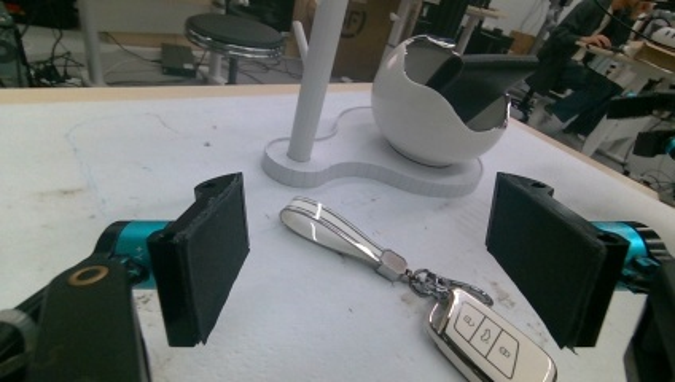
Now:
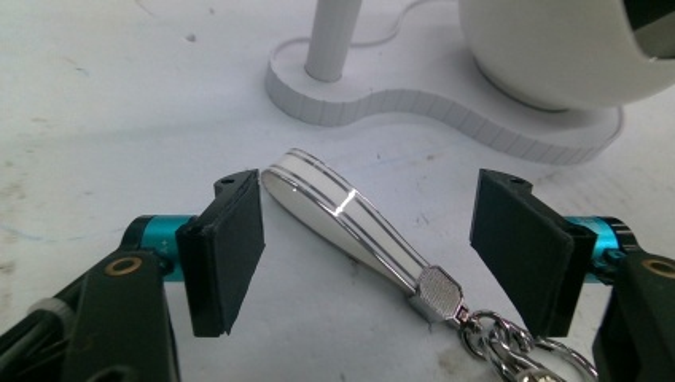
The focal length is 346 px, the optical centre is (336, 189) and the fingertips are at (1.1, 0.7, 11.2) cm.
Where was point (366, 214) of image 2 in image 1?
[338, 220]
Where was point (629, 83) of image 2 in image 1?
[471, 144]
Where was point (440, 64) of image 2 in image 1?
[368, 146]
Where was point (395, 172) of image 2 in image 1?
[354, 209]
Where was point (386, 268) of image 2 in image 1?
[359, 250]
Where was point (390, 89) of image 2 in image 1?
[342, 162]
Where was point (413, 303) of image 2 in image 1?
[380, 271]
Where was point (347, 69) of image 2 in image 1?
[313, 153]
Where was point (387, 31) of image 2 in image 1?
[331, 130]
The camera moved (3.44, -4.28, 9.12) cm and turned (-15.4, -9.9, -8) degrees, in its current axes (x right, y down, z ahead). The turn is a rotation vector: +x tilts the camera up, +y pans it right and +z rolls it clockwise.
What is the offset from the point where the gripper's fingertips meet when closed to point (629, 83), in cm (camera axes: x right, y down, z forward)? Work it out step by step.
In image 1: (471, 144)
Lens distortion: small
With the camera's turn undone = (471, 144) rotated by (15.4, 9.9, 8) degrees = (572, 62)
Shift in x = 572 - 629 = -57 px
Pixels from centre = 572 - 336 = 236 px
Depth = (focal length * move right - pixels from centre * move ahead) / shift = (346 * 3.44 - 236 * 9.12) / (-57) = (1190.24 - 2152.32) / (-57) = -962.08 / (-57) = 16.9 cm
Right of the camera: about 14.5 cm
Down from the camera: about -5.2 cm
From the fingertips = (right, down, depth) - fingertips = (14.5, -5.2, 16.9) - (1.1, 0.7, 11.2) = (13.4, -5.9, 5.7) cm
Would the fingertips close on that exact spot? no
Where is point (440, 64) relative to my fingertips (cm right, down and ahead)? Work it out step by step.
In image 1: (368, 146)
Lens distortion: small
With the camera's turn undone = (368, 146) rotated by (15.4, 9.9, 8) degrees = (448, 53)
Shift in y = 53 - 64 = -11 px
Pixels from centre = 53 - 189 = -136 px
Depth = (focal length * move down - pixels from centre * move ahead) / shift = (346 * (-4.28) - (-136) * 9.12) / (-11) = (-1480.88 - (-1240.32)) / (-11) = -240.56 / (-11) = 21.9 cm
Right of the camera = (x - centre x) * depth / focal length = (440 - 336) * 21.9 / 346 = 6.6 cm
Down from the camera = (y - centre y) * depth / focal length = (64 - 189) * 21.9 / 346 = -7.9 cm
From the fingertips = (right, down, depth) - fingertips = (6.6, -7.9, 21.9) - (1.1, 0.7, 11.2) = (5.5, -8.6, 10.7) cm
Would the fingertips close on that exact spot? no
